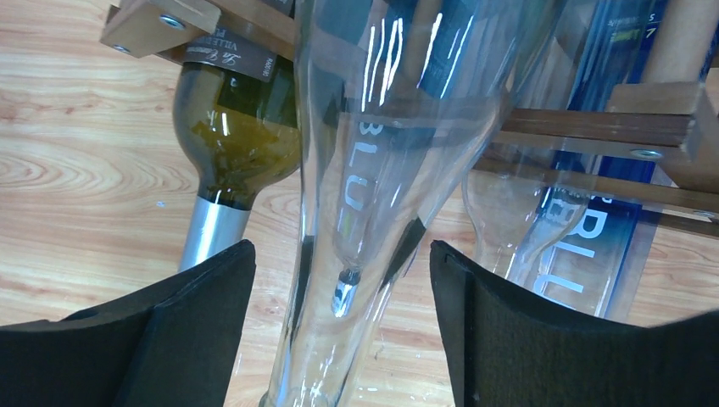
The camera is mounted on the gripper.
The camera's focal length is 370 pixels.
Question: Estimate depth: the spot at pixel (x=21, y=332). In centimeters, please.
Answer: 4.6 centimeters or so.

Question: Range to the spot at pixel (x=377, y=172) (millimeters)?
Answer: It's 107 millimeters away.

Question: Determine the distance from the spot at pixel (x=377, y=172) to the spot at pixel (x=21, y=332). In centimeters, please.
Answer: ~8.2 centimeters

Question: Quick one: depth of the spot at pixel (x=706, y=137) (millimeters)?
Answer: Looks like 103 millimeters.

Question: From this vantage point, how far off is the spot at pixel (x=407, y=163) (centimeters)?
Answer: Depth: 10.7 centimeters.

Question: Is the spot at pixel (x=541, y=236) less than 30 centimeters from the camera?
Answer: Yep

